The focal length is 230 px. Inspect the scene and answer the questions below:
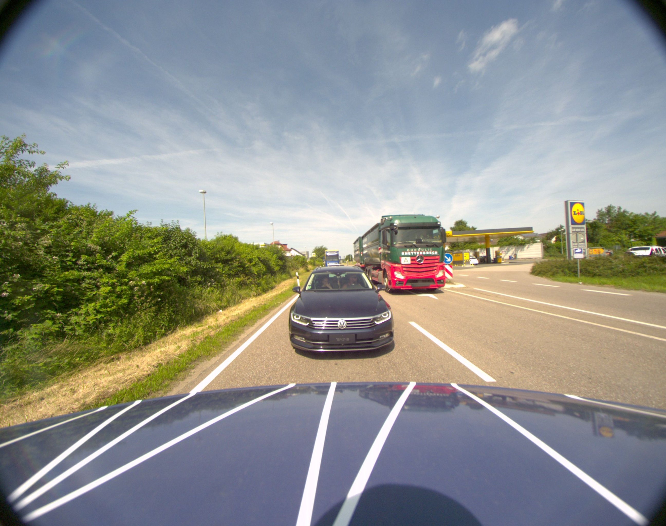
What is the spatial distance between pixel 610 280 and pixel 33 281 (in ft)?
78.2

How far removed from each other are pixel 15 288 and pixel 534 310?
13.0m

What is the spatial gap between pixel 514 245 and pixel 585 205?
129 feet

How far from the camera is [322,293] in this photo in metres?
5.87

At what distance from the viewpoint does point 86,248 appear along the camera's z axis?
634 cm

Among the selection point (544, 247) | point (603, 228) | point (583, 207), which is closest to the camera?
point (583, 207)

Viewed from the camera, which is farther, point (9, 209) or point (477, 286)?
point (477, 286)

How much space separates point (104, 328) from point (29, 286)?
5.61 ft

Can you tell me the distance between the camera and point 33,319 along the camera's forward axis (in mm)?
5022

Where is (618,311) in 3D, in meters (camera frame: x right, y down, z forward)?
(8.27, 1.34, 6.81)

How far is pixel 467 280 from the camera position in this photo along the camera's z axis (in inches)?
688

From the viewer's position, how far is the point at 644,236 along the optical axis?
56.7m

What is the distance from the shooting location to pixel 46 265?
550cm

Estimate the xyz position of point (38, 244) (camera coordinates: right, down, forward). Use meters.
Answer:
(-7.86, -0.56, 6.22)

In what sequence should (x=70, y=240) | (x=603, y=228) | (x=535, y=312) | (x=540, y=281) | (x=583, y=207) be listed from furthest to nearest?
(x=603, y=228)
(x=583, y=207)
(x=540, y=281)
(x=535, y=312)
(x=70, y=240)

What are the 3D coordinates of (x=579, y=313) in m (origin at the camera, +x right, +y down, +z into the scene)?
(7.02, 1.38, 6.71)

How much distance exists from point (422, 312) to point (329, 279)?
3816 mm

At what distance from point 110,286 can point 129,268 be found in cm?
117

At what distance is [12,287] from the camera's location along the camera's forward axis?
4909mm

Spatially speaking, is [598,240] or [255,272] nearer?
[255,272]

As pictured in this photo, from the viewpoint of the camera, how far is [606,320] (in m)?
5.83

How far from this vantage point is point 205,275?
450 inches

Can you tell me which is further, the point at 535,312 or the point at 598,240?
the point at 598,240
